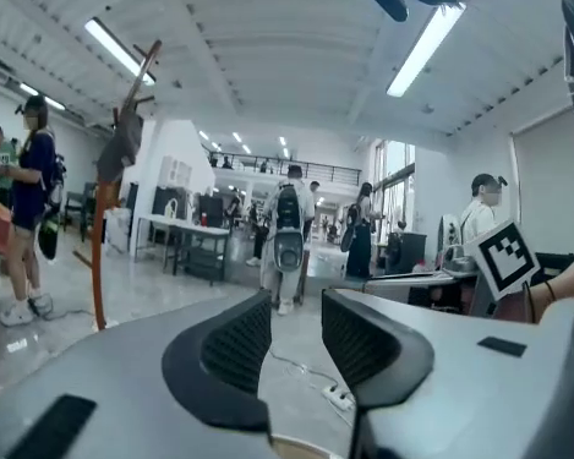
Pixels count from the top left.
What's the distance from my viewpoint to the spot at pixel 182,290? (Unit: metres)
Its depth is about 2.208 metres.
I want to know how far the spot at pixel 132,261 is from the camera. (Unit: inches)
102.2 inches or so.
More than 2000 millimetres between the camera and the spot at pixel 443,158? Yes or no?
Yes
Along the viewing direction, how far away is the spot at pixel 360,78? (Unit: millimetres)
Close to 1686 millimetres.
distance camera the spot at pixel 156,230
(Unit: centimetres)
About 297.6 centimetres.
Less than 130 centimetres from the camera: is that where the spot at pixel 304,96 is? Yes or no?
No
